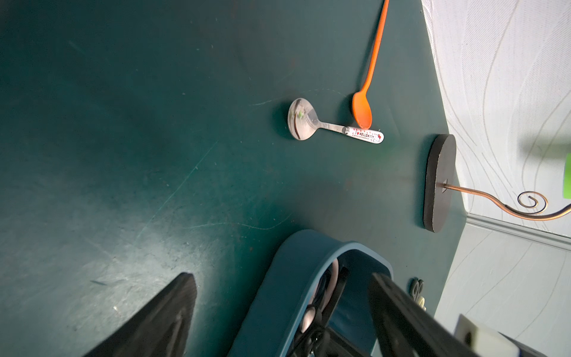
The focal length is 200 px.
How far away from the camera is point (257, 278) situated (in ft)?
0.66

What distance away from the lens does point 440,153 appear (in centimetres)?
40.6

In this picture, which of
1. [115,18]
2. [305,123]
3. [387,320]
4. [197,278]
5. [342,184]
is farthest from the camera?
[342,184]

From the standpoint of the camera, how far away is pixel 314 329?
193 millimetres

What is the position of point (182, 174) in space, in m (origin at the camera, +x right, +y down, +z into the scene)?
(-0.073, 0.001, 0.146)

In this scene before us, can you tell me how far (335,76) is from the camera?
224mm

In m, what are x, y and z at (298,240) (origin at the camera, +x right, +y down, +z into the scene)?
(0.015, 0.060, 0.193)

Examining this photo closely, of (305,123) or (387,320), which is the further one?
(305,123)

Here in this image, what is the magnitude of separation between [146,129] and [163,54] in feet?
0.15

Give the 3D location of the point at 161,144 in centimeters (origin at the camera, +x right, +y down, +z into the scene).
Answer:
(-8.2, -1.8, 13.5)

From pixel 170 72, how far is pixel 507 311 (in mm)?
974

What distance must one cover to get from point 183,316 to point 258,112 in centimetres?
14.1

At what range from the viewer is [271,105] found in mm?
181

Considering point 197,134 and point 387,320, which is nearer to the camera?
point 387,320

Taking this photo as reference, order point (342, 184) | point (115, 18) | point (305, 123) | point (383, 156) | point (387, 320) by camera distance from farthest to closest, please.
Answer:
1. point (383, 156)
2. point (342, 184)
3. point (305, 123)
4. point (115, 18)
5. point (387, 320)

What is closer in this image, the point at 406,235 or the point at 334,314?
the point at 334,314

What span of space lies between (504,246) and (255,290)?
2.908 feet

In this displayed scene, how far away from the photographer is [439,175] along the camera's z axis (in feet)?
1.39

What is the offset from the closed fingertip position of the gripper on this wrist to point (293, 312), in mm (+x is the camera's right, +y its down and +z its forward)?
(7, 45, 52)

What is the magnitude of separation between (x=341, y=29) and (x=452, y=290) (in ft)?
2.81

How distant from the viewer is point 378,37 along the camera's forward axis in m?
0.25

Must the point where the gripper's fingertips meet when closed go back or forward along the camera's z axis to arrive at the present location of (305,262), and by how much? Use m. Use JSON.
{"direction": "forward", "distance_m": 0.069}

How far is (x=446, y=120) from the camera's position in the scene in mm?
471

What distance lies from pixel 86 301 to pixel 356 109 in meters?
0.28

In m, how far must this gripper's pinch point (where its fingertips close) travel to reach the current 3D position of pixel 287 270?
0.08

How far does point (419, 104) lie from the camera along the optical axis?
36.0 centimetres

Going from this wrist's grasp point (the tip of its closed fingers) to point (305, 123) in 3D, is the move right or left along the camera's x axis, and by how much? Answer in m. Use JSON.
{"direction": "right", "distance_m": 0.021}
